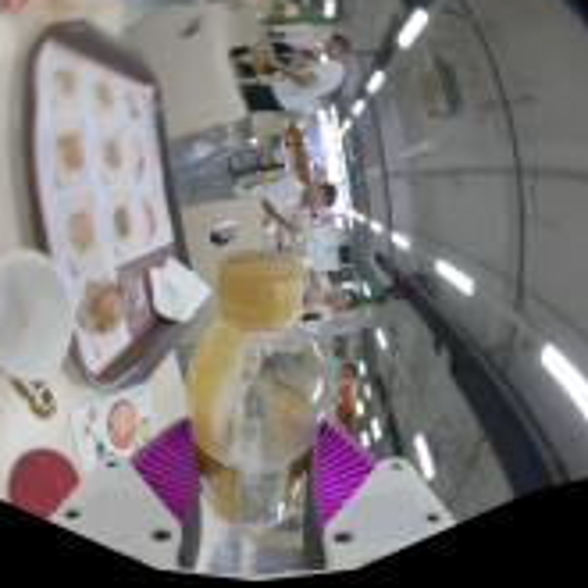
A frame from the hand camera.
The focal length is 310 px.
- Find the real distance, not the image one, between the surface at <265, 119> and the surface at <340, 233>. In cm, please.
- 436 cm
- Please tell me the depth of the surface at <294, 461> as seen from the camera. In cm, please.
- 10 cm
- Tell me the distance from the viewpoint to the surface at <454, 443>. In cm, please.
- 470 cm
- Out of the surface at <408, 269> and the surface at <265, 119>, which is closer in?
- The surface at <265, 119>
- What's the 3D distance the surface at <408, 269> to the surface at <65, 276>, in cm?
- 719 cm
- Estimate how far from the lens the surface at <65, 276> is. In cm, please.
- 23 cm
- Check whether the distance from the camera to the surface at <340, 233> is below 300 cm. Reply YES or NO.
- NO
